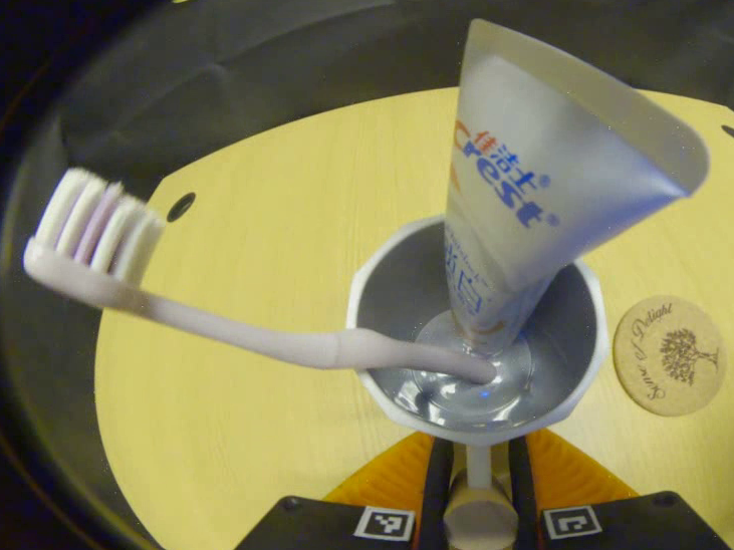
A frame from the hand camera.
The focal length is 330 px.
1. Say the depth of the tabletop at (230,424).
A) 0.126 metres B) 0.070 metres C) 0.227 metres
C) 0.227 metres
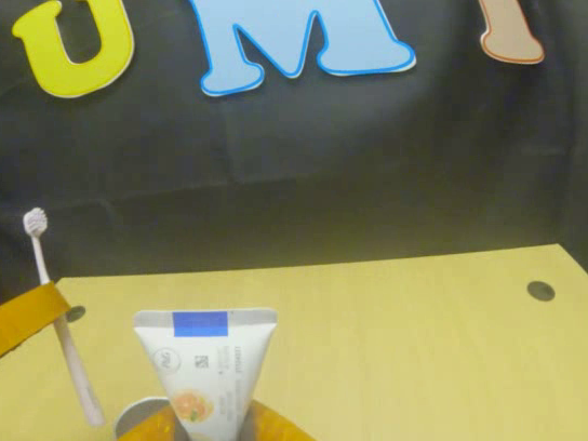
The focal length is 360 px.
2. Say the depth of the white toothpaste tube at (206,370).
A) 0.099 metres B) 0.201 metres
A) 0.099 metres
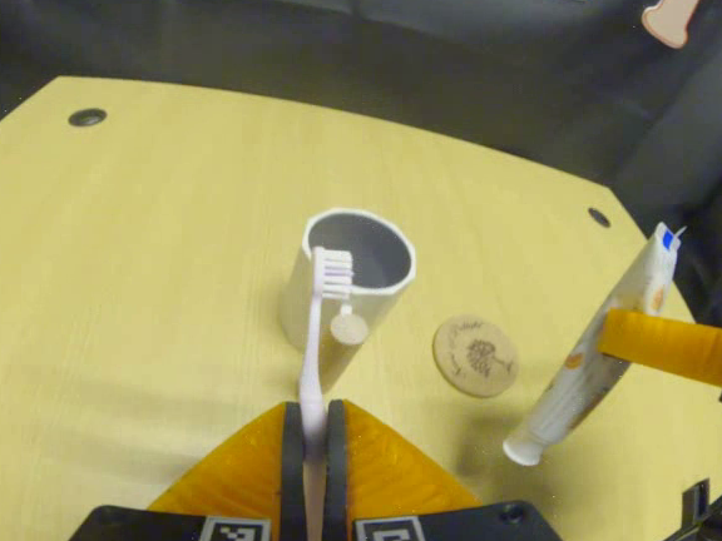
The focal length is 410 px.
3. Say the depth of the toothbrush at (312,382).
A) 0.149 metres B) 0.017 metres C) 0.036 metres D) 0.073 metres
A) 0.149 metres
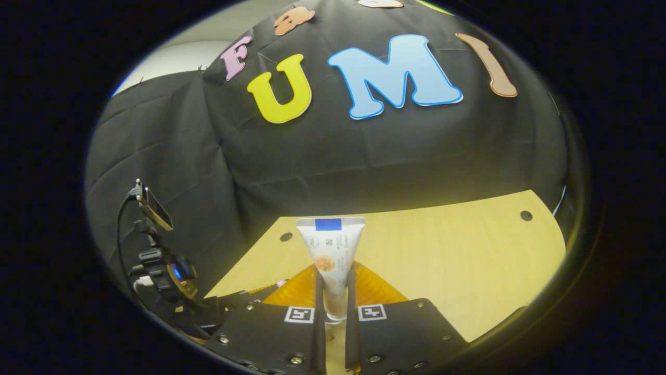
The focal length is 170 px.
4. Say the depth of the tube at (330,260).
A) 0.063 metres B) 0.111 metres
B) 0.111 metres
